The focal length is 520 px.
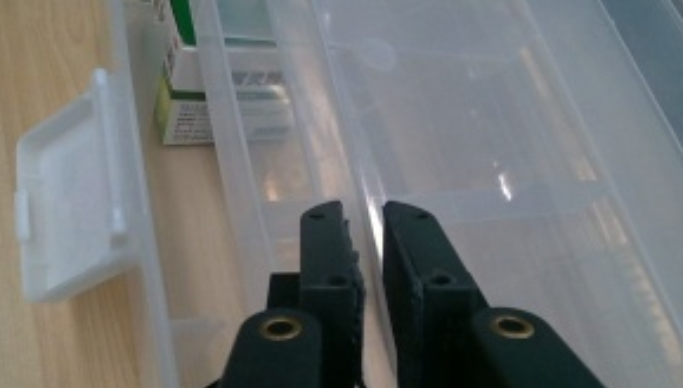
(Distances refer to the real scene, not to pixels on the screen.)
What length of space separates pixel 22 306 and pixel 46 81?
4.88 inches

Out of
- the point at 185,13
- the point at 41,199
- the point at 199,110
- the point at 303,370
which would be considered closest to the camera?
the point at 303,370

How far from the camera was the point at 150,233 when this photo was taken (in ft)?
0.51

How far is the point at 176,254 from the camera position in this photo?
25.6 centimetres

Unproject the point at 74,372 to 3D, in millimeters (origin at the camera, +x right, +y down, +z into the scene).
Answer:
(-115, 77, 213)

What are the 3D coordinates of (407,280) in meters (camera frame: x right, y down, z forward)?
(0.010, 0.014, 0.083)

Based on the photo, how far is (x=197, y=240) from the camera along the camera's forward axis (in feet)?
0.87

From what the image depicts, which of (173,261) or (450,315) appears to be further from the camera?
(173,261)

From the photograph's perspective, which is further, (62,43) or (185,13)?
(62,43)

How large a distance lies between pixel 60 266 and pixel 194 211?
0.10 m

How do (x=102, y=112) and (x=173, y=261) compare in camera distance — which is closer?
(x=102, y=112)

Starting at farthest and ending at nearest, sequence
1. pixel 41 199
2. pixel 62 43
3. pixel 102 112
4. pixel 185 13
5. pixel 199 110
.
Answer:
pixel 62 43, pixel 199 110, pixel 185 13, pixel 41 199, pixel 102 112

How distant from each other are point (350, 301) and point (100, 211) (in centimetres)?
11.9

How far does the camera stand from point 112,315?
0.753 feet

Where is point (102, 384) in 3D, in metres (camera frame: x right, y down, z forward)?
(-0.103, 0.083, 0.215)

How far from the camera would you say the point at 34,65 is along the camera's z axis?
0.892ft

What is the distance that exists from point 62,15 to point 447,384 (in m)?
0.31

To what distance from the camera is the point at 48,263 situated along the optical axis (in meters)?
0.18

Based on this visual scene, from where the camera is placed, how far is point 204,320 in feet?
0.81

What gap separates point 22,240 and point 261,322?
154 millimetres

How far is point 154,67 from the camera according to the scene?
0.942ft

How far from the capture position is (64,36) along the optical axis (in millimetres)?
289
